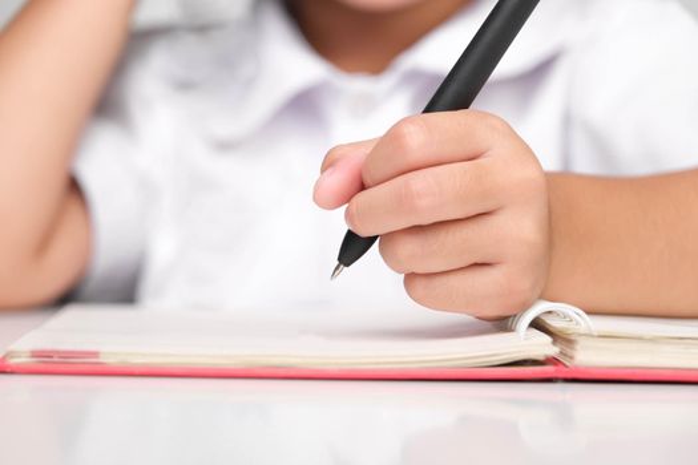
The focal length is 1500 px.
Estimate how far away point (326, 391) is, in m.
0.403
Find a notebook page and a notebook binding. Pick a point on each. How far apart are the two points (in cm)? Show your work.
Notebook page: at (279, 338), depth ≈ 43.9 cm
Notebook binding: at (549, 308), depth ≈ 42.8 cm
Offset across the image ≈ 7.8 cm
Depth offset = 43.9 - 42.8 = 1.1 cm
Straight-line distance = √(offset across the image² + depth offset²) = √(7.8² + 1.1²) = 7.9 cm
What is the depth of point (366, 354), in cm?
41.1
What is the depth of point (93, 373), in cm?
41.5
